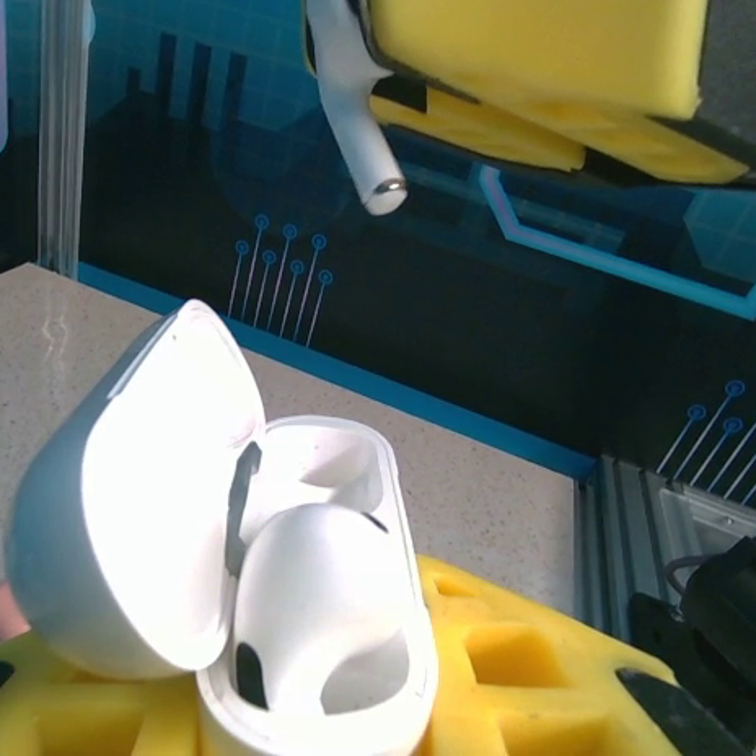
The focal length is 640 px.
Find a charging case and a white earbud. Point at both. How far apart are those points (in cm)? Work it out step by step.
Charging case: pixel (140, 507), depth: about 5.0 cm
White earbud: pixel (325, 593), depth: about 5.1 cm
Gap in the image plane: about 1.6 cm
Depth gap = 5.1 - 5.0 = 0.1 cm
Distance = sqrt(gap in the image plane^2 + depth gap^2) = sqrt(1.6^2 + 0.1^2) = 1.6 cm
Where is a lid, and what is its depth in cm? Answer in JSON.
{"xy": [173, 450], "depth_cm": 6.1}
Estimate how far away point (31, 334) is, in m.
0.674
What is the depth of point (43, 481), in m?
0.048
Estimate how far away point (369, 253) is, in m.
0.716
